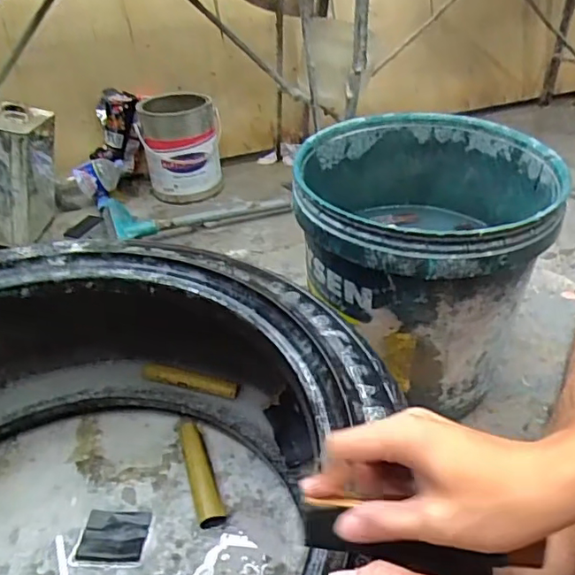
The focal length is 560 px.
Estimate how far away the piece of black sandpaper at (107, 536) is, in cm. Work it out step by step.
Edges: (72, 560), (151, 513)
Physical size ≈ 10.4 cm
Apparent size = √((151 − 72)² + (560 − 513)²) = 92 px
Distance from the camera = focal length × physical size ÷ apparent size = 560 × 10.4 ÷ 92 = 63.3 cm
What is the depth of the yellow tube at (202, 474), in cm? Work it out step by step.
Edges: (187, 418), (213, 527)
Physical size ≈ 13.7 cm
Apparent size = √((213 − 187)² + (527 − 418)²) = 112 px
Distance from the camera = focal length × physical size ÷ apparent size = 560 × 13.7 ÷ 112 = 68.5 cm
